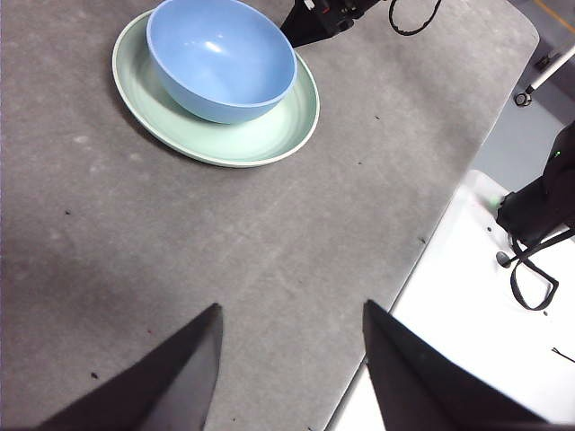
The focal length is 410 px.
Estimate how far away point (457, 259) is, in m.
0.44
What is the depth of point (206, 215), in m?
0.35
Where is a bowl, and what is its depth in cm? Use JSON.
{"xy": [222, 58], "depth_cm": 43.0}
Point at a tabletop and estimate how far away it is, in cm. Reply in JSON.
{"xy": [225, 250], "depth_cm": 34.5}
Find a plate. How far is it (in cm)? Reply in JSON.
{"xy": [269, 136], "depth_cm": 41.5}
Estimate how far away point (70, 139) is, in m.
0.34
